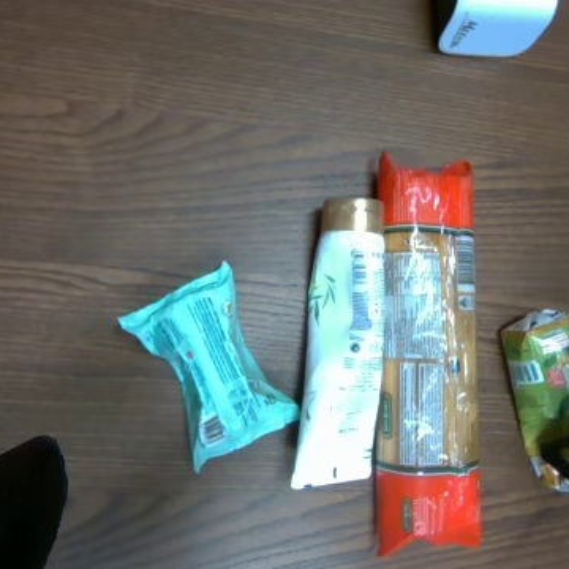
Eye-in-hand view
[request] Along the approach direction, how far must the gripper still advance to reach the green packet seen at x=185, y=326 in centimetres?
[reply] Approx. 23.6 cm.
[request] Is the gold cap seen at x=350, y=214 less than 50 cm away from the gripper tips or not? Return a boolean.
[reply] true
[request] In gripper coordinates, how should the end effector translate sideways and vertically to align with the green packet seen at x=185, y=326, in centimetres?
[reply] 9.7 cm left / 11.0 cm down.
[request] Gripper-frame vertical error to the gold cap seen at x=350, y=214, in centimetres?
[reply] 4.6 cm down.
